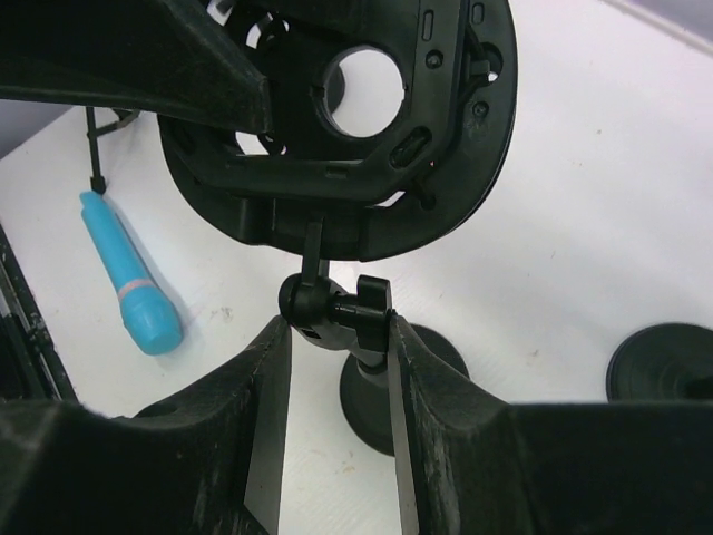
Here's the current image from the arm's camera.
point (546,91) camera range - 0.453 m
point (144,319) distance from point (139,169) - 0.221 m
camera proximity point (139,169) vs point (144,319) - point (144,319)
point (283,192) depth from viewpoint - 0.114 m
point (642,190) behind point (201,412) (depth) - 0.322 m
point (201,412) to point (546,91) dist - 0.488 m
